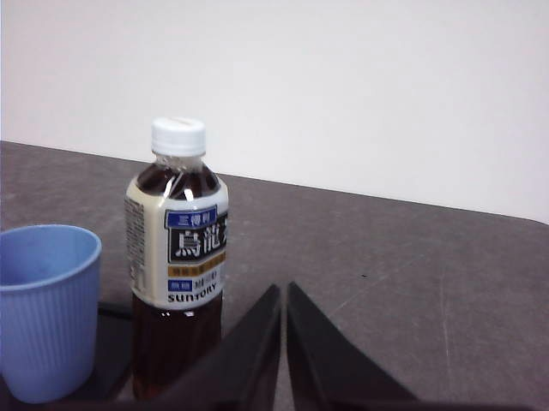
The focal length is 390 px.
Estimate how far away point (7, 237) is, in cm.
27.6
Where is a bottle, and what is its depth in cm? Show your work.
Location: (176, 205)
Edge pixels: (129, 258), (225, 258)
Apparent span = 225 - 129 = 96 px
Physical span ≈ 5.7 cm
Depth = focal length × physical span / apparent span = 390 × 5.7 / 96 = 23.2 cm
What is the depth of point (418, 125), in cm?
66.8
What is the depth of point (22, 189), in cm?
57.9
